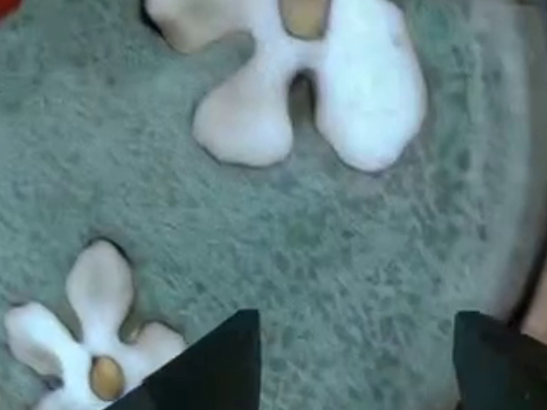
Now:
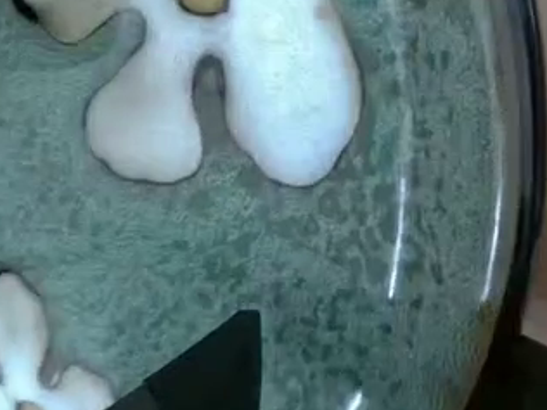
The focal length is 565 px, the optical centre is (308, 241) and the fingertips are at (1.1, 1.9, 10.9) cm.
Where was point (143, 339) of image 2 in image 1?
[222, 297]
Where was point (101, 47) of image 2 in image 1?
[214, 58]
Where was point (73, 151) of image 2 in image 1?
[178, 139]
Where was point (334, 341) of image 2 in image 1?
[392, 294]
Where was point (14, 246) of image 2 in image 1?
[111, 217]
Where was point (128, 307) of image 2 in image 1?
[212, 269]
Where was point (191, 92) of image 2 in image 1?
[287, 96]
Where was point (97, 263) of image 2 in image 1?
[187, 232]
